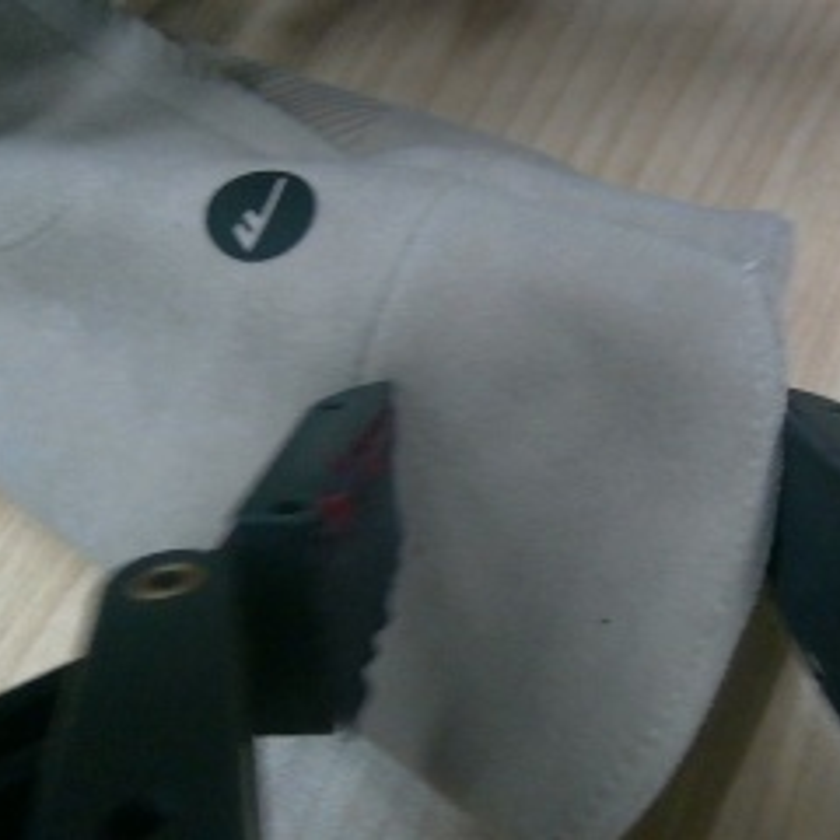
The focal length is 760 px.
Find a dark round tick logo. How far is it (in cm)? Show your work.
Pixel: (264, 204)
Opposite edges: (208, 217), (313, 217)
Size in the image = 313 − 208 = 105 px
Physical size ≈ 1.5 cm
Distance from the camera = focal length × physical size ÷ size in the image = 760 × 1.5 ÷ 105 = 10.9 cm
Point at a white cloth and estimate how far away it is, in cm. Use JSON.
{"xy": [110, 358], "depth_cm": 11.2}
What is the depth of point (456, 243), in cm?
9.6
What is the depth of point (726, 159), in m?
0.131
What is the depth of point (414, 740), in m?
0.093
